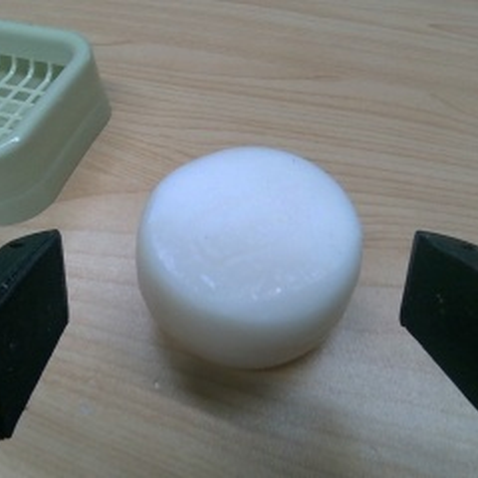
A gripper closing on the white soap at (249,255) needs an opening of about 6cm.
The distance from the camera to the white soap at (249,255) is 11cm.
